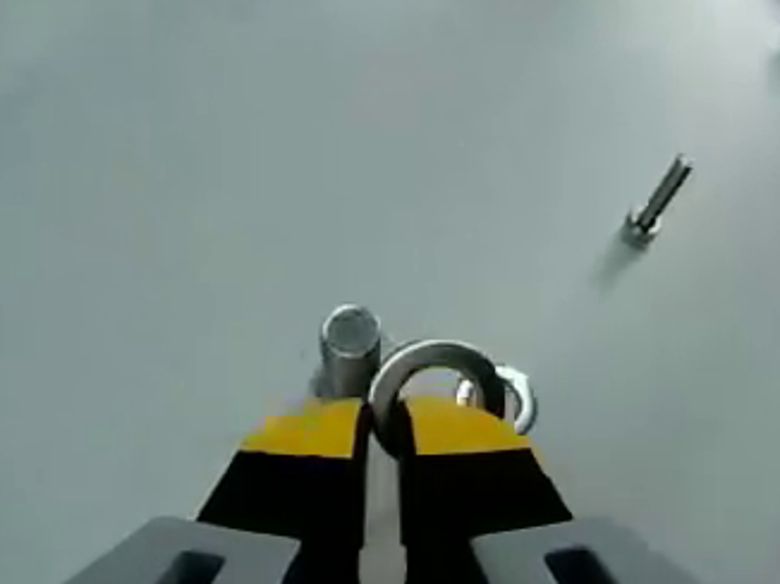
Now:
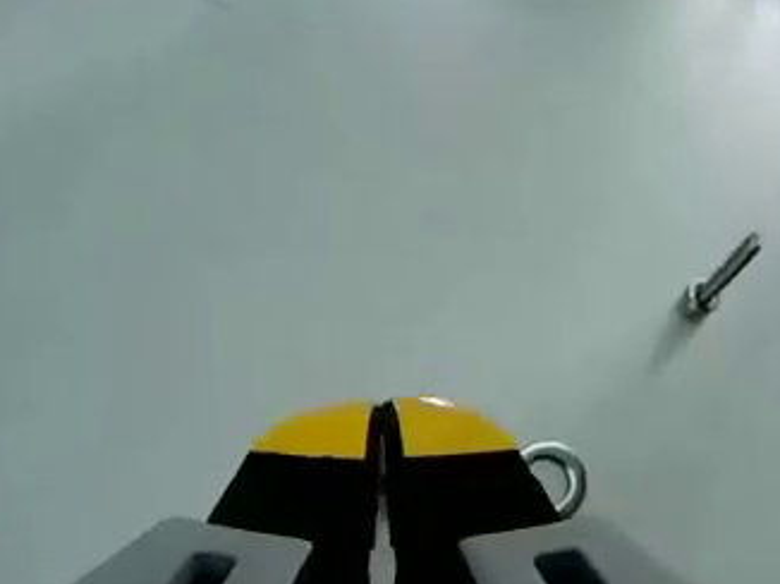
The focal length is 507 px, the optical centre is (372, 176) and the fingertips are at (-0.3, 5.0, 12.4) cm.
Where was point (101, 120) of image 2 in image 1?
[74, 105]
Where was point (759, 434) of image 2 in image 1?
[716, 355]
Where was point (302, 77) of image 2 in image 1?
[259, 47]
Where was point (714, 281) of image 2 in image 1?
[652, 205]
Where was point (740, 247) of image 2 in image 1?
[672, 169]
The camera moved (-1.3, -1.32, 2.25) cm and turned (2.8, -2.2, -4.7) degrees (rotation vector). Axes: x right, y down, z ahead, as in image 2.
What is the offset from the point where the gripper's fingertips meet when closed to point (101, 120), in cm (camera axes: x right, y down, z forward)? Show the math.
Same point in image 1: (74, 105)
Lens distortion: too large to triangulate
Depth by eye ≈ 28.9 cm
Right of the camera ≈ -17.3 cm
Down from the camera ≈ -3.5 cm
Offset = (right, down, depth) − fingertips = (-17.3, -3.5, 28.9) − (-0.3, 5.0, 12.4) = (-17.0, -8.5, 16.5) cm
If I closed now, would that point be between the fingertips? no
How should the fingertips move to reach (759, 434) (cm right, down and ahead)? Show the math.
Same point in image 1: (716, 355)
Lens distortion: too large to triangulate
Depth by eye ≈ 17.2 cm
Right of the camera ≈ 19.3 cm
Down from the camera ≈ 12.8 cm
Offset = (right, down, depth) − fingertips = (19.3, 12.8, 17.2) − (-0.3, 5.0, 12.4) = (19.6, 7.8, 4.8) cm
If I closed now, would that point be between the fingertips? no
